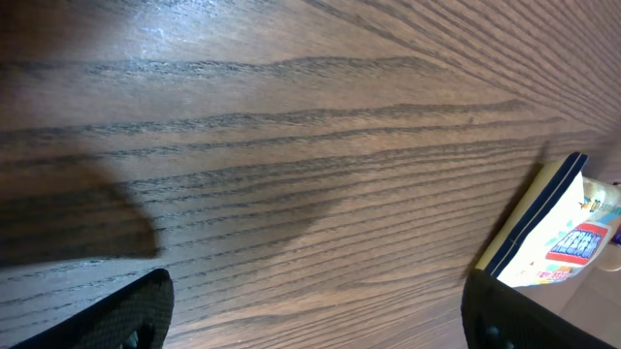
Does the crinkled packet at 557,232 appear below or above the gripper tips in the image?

above

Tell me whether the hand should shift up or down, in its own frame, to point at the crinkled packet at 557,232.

down

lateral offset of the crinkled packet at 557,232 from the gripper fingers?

199 mm right

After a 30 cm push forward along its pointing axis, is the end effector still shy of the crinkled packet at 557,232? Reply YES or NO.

NO

